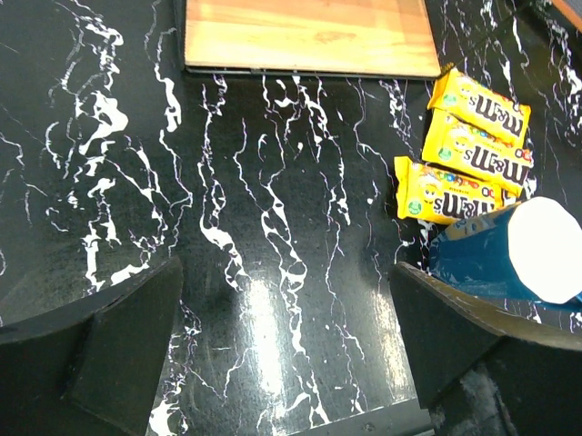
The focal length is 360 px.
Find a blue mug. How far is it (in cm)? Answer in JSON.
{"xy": [516, 252], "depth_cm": 26.3}
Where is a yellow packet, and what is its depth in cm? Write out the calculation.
Location: (433, 194)
Opposite edges: (443, 224), (450, 171)
Span in the image = sqrt((450 - 443)^2 + (224 - 171)^2) = 53 px
True span: about 5.7 cm
Depth = focal length * true span / span in the image = 360 * 5.7 / 53 = 38.7 cm
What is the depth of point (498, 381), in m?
0.078
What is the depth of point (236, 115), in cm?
33.9
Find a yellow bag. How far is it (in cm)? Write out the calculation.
Location: (456, 144)
Opposite edges: (429, 133), (528, 172)
Span in the image = sqrt((528 - 429)^2 + (172 - 133)^2) = 106 px
True span: about 12.6 cm
Depth = focal length * true span / span in the image = 360 * 12.6 / 106 = 42.8 cm
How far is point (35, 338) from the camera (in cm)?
6.2
